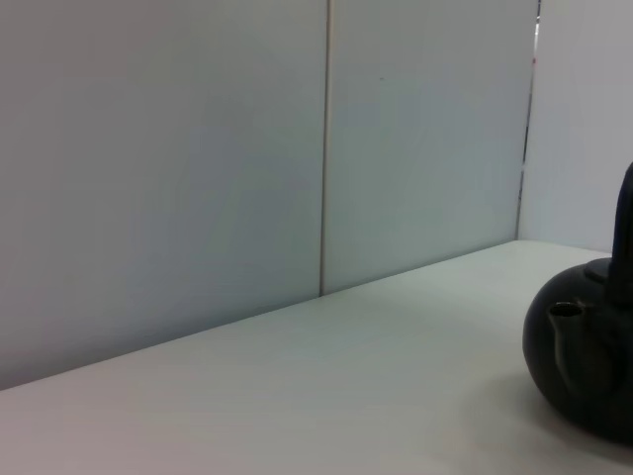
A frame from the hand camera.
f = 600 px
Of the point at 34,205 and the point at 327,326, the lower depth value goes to the point at 34,205.
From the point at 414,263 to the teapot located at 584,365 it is 15.5 in.
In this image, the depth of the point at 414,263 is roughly 27.1 in.
